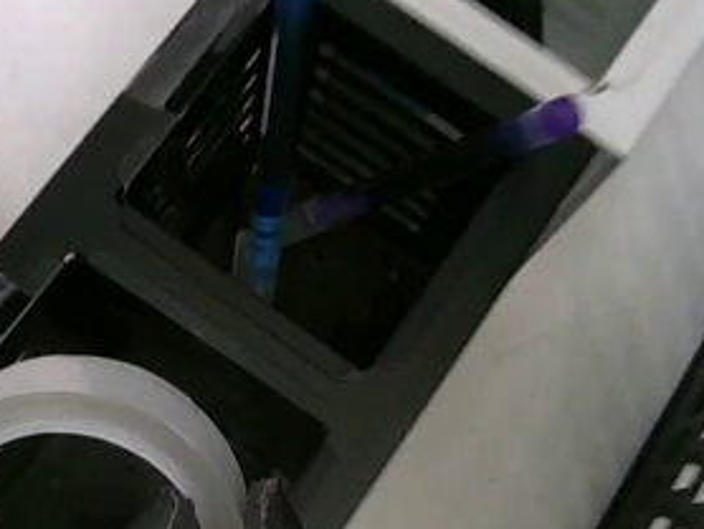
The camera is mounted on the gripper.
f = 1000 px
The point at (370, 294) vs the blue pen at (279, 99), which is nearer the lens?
the blue pen at (279, 99)
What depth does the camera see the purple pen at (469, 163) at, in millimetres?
267 mm
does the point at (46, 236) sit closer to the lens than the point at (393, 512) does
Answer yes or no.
yes
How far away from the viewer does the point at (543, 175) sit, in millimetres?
259 mm
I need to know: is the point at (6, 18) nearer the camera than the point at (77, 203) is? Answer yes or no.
no
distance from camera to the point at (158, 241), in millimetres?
240 mm
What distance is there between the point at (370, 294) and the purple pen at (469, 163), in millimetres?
104 mm
